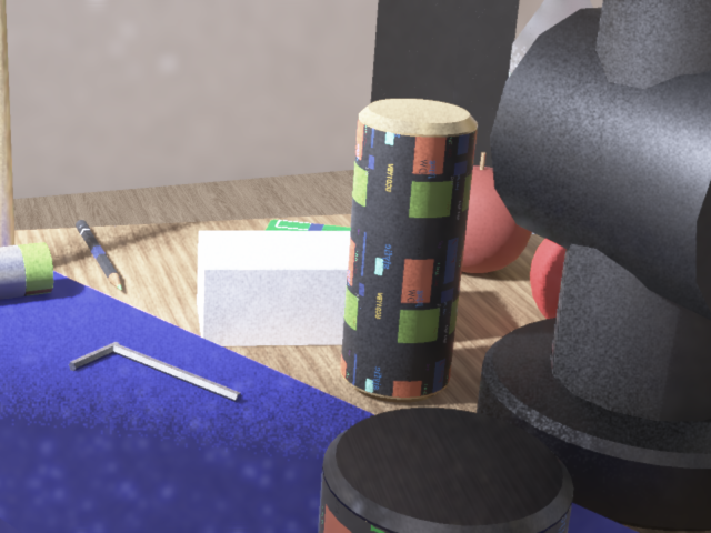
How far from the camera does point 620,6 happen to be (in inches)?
17.22

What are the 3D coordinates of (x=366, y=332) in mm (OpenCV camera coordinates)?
(5, 30, 534)

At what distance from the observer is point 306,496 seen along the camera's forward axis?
1.421ft

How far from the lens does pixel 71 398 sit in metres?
0.491

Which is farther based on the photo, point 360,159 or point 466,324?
point 466,324

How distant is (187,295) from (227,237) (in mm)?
53

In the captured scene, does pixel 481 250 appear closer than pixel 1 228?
No

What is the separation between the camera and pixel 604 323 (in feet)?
1.540

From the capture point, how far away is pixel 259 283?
0.578 metres

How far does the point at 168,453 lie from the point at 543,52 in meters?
0.222

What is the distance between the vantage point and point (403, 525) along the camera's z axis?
36.2 centimetres

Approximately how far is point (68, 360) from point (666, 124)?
27.8cm

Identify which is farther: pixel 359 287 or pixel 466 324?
pixel 466 324

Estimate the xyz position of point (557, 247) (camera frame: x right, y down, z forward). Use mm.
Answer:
(105, -10, 609)

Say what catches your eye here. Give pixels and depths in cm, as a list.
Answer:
- pencil [98,253]: 67.8 cm
- can [407,247]: 51.3 cm
- hex key [156,366]: 51.9 cm

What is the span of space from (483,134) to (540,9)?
1.233 m

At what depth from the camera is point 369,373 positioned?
0.539 m

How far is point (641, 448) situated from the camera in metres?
0.450
